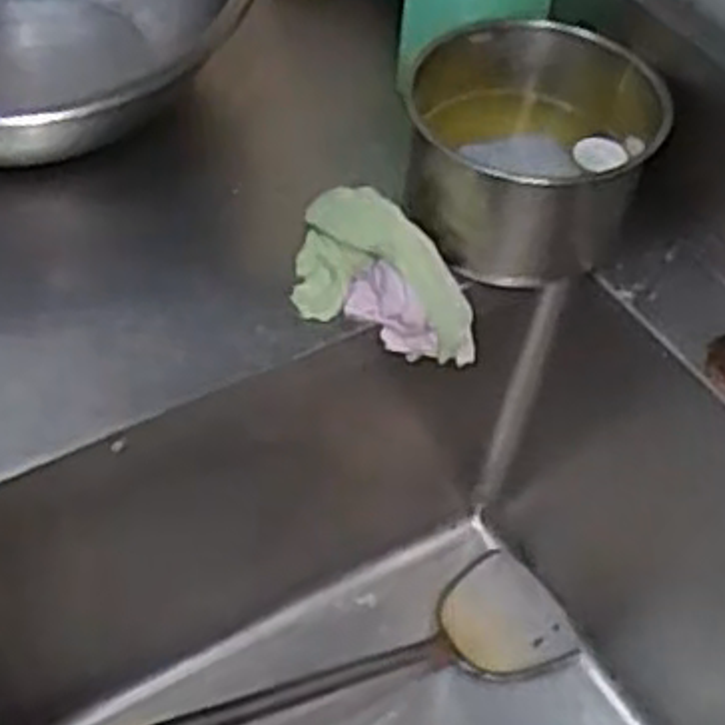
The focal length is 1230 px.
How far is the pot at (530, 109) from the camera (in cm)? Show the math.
Edges: (537, 20), (537, 290)
Real size ~ 19.4 cm
Size in pixels = 290 - 20 = 270 px
Depth = focal length * real size / size in pixels = 1230 * 19.4 / 270 = 88.4 cm
